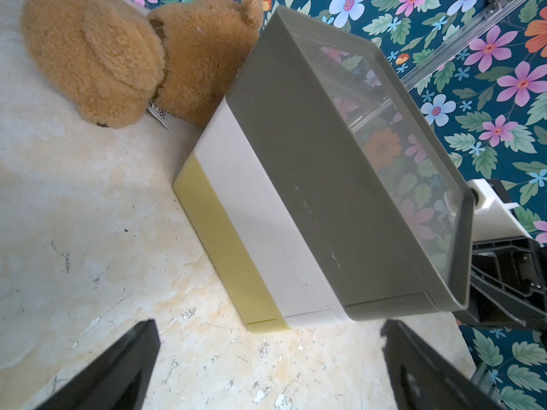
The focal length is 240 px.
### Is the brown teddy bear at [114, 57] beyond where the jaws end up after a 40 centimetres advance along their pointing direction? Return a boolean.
false

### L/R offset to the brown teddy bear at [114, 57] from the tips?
About 13.6 centimetres left, I think.

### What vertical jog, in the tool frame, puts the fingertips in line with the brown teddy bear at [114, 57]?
Move the gripper 9.6 centimetres up.

